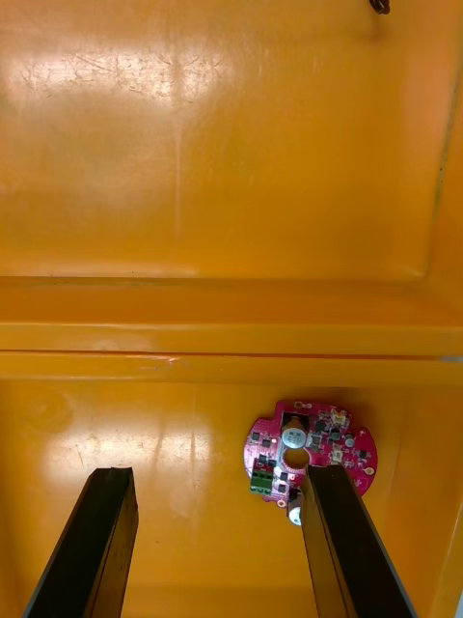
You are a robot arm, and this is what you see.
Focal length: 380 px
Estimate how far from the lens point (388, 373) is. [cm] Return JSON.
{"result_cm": 18.1}

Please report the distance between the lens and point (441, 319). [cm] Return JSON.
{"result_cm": 18.3}

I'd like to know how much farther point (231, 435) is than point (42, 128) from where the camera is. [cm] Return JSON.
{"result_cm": 5.8}

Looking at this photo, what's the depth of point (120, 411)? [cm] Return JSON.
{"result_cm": 26.5}

